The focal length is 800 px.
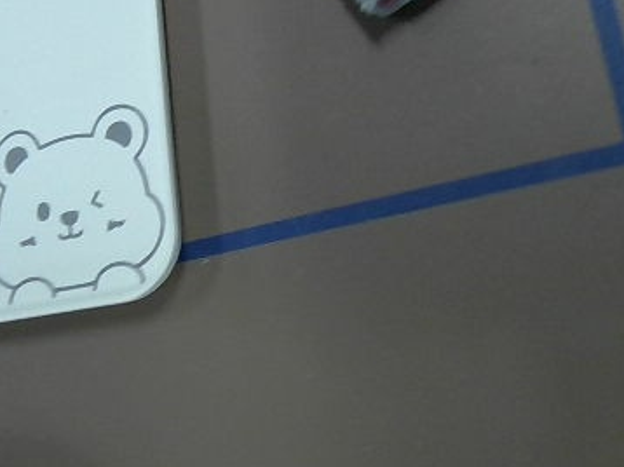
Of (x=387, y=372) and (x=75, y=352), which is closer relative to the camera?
(x=387, y=372)

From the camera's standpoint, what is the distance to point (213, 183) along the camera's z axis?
0.392 meters

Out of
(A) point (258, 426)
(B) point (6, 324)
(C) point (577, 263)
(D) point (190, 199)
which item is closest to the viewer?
(C) point (577, 263)

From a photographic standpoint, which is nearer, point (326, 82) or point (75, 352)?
point (326, 82)

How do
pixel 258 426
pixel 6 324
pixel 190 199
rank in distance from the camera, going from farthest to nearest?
pixel 6 324 > pixel 190 199 > pixel 258 426

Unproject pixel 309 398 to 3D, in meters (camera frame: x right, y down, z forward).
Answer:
(-0.001, 0.074, 0.360)

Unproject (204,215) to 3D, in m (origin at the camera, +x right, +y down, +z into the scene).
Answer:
(-0.052, -0.009, 0.391)

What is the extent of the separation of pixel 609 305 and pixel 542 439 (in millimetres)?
59

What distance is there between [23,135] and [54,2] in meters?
0.075

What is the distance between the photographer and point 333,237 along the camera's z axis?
365mm

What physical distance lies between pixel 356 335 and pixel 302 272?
3.9cm

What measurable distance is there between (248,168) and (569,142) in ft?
0.479

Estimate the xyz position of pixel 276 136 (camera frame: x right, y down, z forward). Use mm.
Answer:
(-17, -46, 382)

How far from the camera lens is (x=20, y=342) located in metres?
0.424

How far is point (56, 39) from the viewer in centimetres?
43.1

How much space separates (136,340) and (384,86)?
0.174 meters

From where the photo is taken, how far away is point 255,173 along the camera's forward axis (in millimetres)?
384

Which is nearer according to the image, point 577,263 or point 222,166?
point 577,263

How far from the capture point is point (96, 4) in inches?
16.76

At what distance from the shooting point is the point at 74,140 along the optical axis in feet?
1.364

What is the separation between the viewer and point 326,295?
1.193ft

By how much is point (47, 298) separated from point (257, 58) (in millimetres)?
161

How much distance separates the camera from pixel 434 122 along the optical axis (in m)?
0.358
